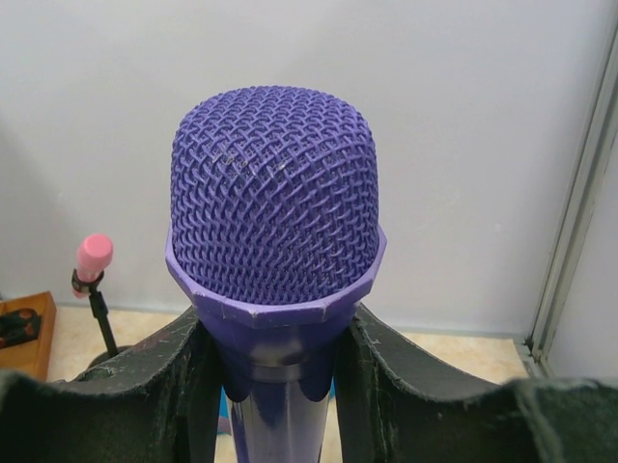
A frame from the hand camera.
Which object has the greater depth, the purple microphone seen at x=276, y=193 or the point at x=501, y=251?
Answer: point at x=501, y=251
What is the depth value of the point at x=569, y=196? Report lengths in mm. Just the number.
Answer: 690
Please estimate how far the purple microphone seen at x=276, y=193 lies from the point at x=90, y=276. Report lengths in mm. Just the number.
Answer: 618
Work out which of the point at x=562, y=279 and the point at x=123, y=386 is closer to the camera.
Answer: point at x=123, y=386
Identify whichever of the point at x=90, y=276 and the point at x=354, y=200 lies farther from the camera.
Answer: point at x=90, y=276
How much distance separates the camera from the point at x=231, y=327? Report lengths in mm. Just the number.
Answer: 85
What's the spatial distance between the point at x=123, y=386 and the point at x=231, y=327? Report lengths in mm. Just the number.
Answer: 28
